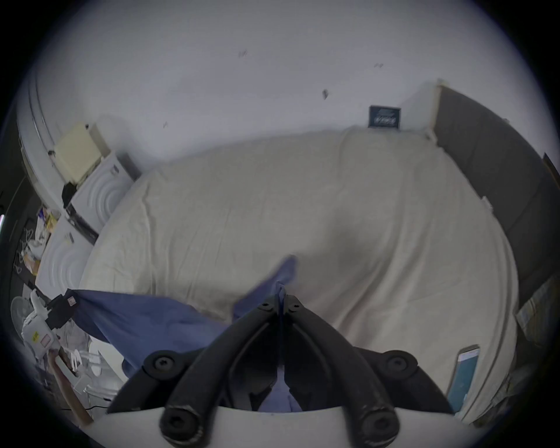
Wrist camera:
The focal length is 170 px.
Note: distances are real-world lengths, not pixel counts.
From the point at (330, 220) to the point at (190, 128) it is 101.1 centimetres.
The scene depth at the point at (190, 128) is 83.6 centimetres.
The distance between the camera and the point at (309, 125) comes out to 77.6 centimetres.
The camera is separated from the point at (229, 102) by 70.9 centimetres.
